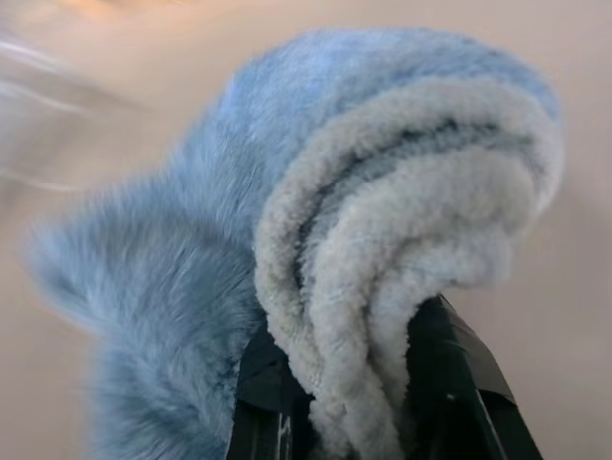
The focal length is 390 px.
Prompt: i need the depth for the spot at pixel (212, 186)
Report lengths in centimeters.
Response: approximately 9.2 cm

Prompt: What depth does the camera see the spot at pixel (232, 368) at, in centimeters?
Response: approximately 7.3 cm

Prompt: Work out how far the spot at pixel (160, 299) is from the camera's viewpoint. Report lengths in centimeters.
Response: approximately 8.1 cm

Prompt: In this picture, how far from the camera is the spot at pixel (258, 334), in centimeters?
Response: approximately 6.6 cm

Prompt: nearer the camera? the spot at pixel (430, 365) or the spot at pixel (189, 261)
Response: the spot at pixel (430, 365)

